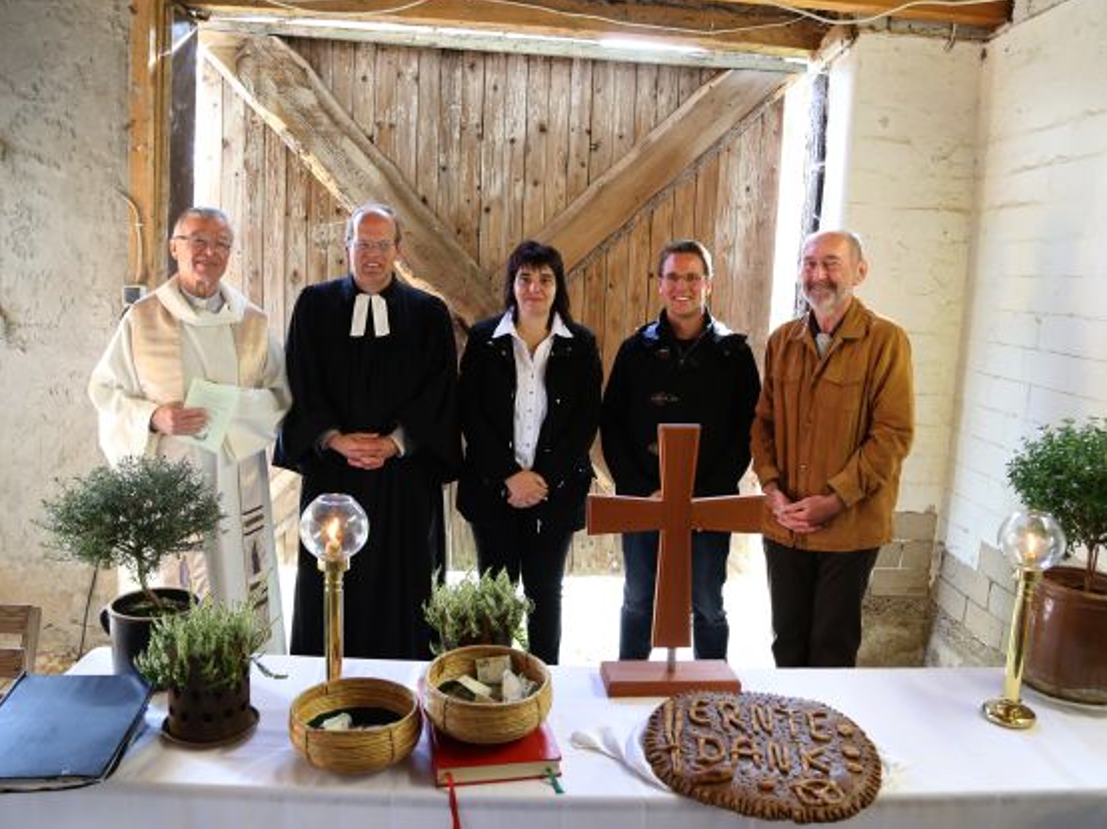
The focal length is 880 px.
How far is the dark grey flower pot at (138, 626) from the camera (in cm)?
172.1
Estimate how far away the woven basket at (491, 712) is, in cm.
146.3
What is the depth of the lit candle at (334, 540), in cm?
158.9
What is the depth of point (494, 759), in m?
1.465
